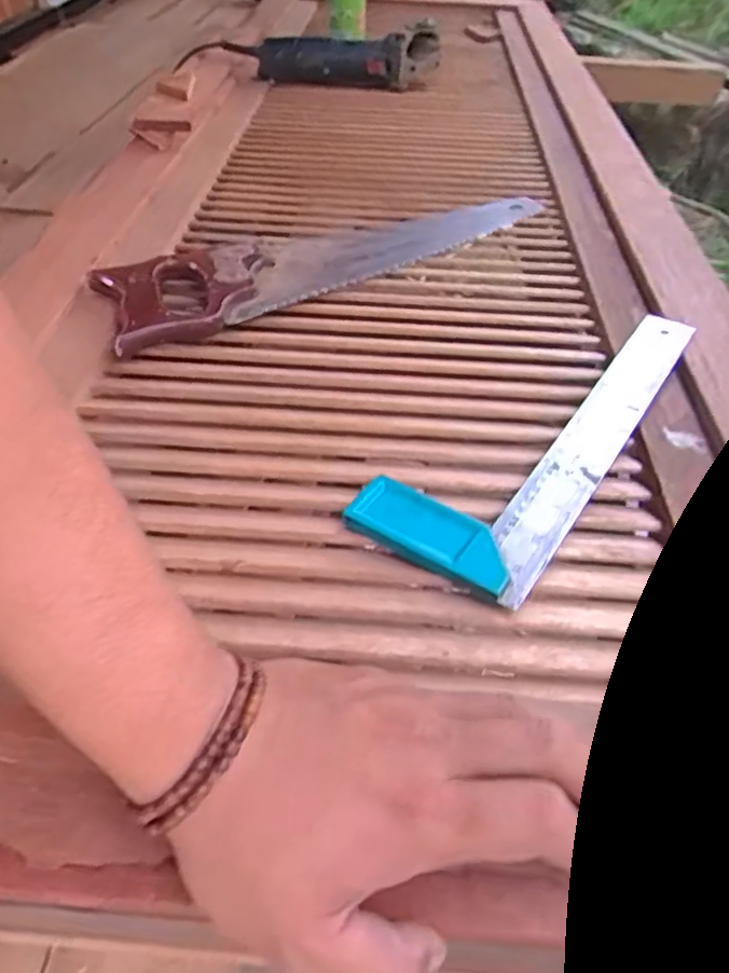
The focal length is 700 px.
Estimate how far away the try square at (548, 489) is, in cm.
45.9
